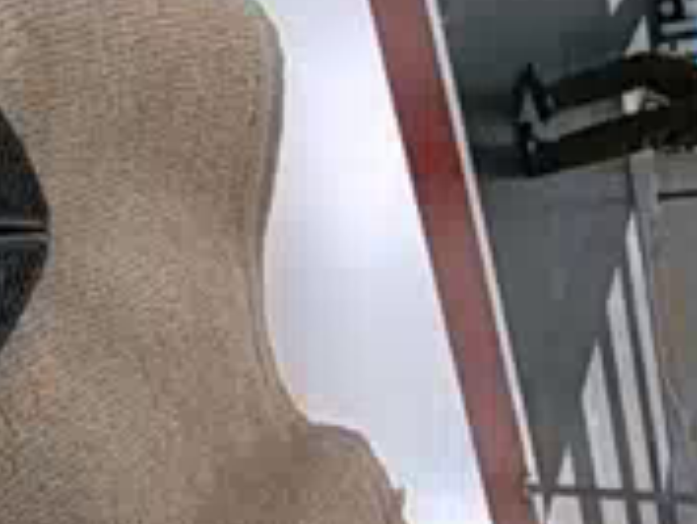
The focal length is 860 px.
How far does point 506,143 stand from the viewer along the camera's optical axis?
10.699ft

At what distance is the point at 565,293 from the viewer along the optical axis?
3.904 m

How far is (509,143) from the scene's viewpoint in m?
3.322

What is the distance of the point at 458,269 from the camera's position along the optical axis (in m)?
2.854

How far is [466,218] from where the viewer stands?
2.938m

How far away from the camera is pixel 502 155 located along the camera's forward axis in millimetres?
3233

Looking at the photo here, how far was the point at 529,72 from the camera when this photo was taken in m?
3.500

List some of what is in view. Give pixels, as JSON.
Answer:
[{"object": "towel", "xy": [159, 352]}]

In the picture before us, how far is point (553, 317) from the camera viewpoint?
372.0cm

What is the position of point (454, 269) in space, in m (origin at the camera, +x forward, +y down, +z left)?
(2.832, 0.025, -0.347)
